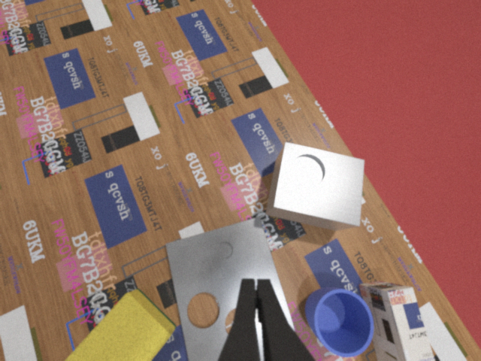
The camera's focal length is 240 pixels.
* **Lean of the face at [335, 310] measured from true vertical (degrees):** 90 degrees
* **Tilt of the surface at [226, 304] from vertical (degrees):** 90 degrees
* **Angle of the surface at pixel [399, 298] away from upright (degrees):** 90 degrees
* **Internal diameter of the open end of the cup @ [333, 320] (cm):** 5.9 centimeters
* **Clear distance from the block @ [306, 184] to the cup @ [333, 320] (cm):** 7.3 centimeters
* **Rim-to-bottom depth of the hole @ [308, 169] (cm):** 0.8 centimeters
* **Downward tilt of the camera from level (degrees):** 73 degrees
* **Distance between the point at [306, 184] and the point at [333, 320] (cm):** 17.8 centimeters
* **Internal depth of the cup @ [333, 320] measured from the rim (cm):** 4.8 centimeters
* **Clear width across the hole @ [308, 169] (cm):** 4.3 centimeters
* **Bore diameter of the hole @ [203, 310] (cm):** 4.1 centimeters
